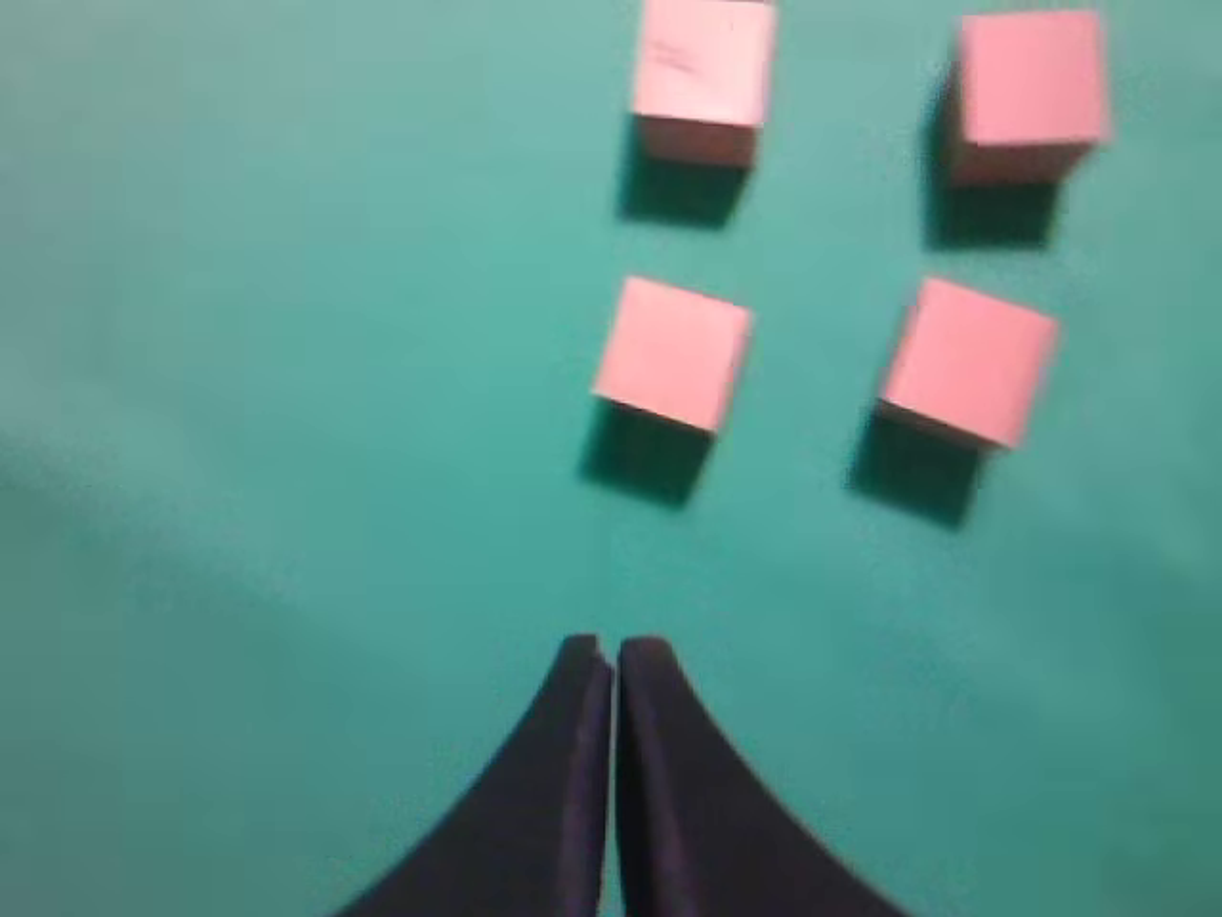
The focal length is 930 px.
Q: narrower than 5 cm, the cube @ (965,373)? Return a boolean.
A: True
Q: Camera distance of the cube @ (965,373)? In centimeters, please.
A: 21.7 cm.
